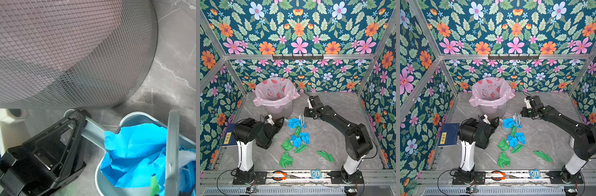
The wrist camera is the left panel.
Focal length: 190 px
how far pixel x=15, y=36 from pixel x=107, y=5
Answer in millimeters. Reply in plain English. -> The direct distance between pixel x=15, y=36 and pixel x=107, y=5 works out to 89 mm.
Depth order question: does pixel x=7, y=24 come after pixel x=107, y=5 going away from the camera? (yes/no) -> no
Distance of pixel x=192, y=111 relative to pixel x=143, y=55, in millimeters? Reply in plain English. -> The straight-line distance between pixel x=143, y=55 and pixel x=192, y=111 is 101 mm.
